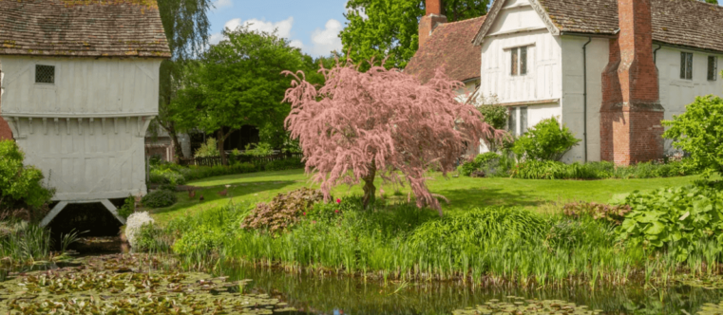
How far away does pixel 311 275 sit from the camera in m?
13.1

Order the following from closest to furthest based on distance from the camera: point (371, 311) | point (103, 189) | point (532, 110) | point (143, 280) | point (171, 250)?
point (371, 311) → point (143, 280) → point (171, 250) → point (103, 189) → point (532, 110)

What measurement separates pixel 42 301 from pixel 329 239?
477 centimetres

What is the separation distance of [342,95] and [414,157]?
6.00 feet

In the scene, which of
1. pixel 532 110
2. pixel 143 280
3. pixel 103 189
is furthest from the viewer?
pixel 532 110

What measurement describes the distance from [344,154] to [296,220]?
2578 mm

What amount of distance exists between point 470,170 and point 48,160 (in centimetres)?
1345

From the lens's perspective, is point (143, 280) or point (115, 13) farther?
point (115, 13)

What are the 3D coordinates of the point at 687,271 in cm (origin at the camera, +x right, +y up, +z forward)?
(538, -190, 1170)

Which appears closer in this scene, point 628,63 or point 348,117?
point 348,117

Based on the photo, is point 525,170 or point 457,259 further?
point 525,170

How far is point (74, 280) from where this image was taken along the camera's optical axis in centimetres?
1275

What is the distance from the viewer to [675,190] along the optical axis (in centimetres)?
1302

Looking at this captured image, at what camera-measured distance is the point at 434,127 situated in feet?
45.5

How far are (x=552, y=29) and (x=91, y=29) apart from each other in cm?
1532

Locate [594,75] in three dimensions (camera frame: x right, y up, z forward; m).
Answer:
(8.72, 3.08, 26.88)

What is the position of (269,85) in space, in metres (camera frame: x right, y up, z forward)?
(-4.66, 3.68, 38.46)

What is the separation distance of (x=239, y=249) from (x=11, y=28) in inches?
505

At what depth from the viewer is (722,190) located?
12919 millimetres

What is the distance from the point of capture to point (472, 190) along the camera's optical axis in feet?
68.3

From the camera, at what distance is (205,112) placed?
38.6 meters

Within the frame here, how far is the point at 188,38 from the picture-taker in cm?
3817

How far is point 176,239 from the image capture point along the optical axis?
55.3 feet
